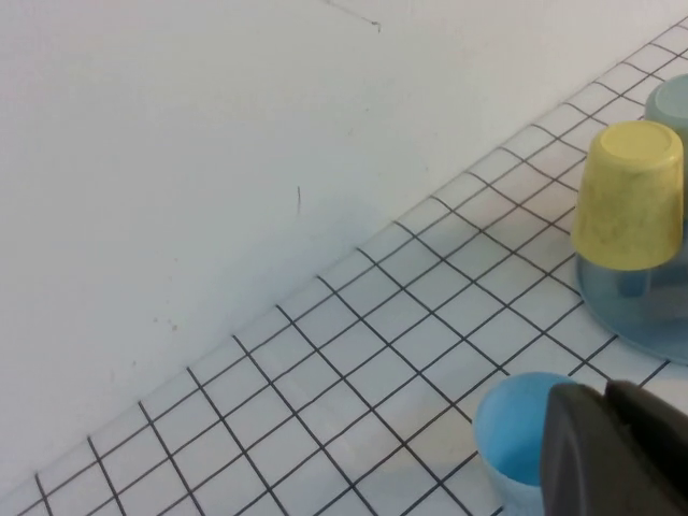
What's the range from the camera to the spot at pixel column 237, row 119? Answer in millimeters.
497 mm
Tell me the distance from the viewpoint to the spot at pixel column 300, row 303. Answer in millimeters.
637 mm
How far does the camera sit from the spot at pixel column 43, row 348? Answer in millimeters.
509 mm
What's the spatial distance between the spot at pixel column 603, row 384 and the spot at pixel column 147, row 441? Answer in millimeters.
377 mm
